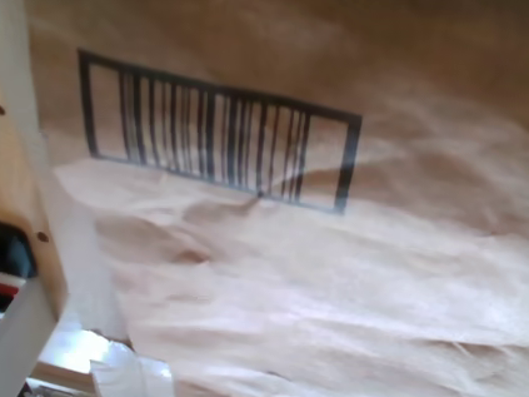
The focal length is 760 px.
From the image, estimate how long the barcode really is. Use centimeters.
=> Approximately 7.7 centimeters
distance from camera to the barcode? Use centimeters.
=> Approximately 20.1 centimeters
